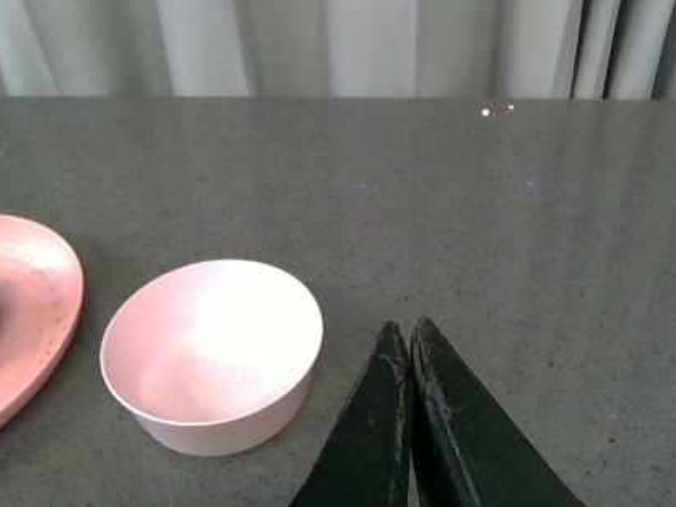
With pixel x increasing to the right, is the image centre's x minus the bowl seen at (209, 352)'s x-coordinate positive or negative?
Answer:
Positive
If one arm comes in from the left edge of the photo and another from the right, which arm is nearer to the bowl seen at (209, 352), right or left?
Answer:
Left
